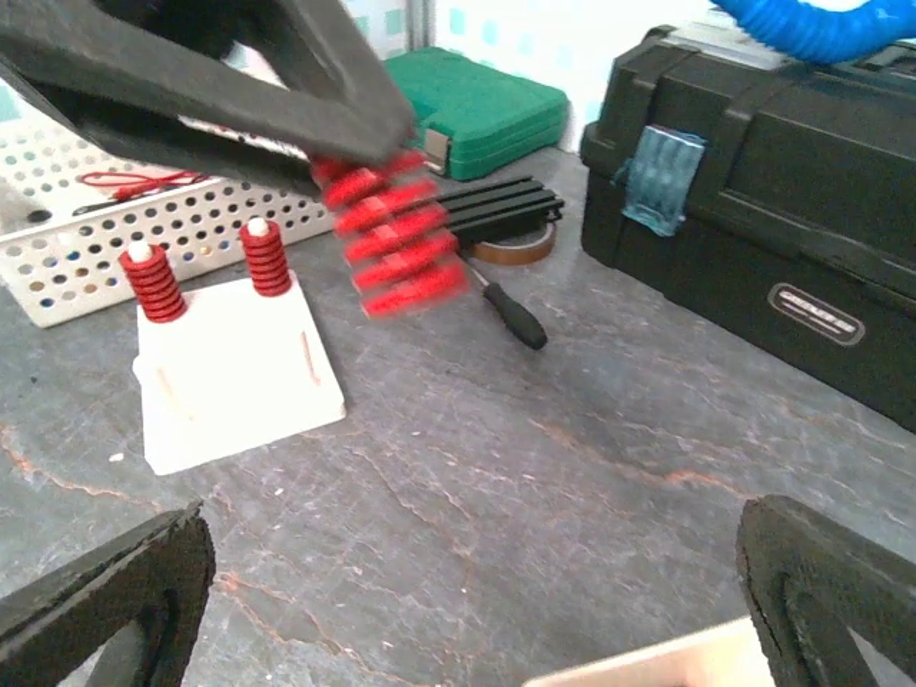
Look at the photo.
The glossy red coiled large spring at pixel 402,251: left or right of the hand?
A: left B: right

A

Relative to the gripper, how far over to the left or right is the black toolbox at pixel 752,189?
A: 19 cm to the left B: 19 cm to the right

B

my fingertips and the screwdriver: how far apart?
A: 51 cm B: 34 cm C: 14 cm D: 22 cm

B

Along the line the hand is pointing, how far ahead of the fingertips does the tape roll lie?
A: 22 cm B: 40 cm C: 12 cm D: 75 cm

B

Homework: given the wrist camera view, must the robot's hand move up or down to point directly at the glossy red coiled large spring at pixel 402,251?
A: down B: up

B

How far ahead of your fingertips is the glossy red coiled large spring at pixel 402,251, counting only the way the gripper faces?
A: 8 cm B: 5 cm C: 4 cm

B

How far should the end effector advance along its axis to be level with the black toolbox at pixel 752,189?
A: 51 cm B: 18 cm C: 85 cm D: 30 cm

D

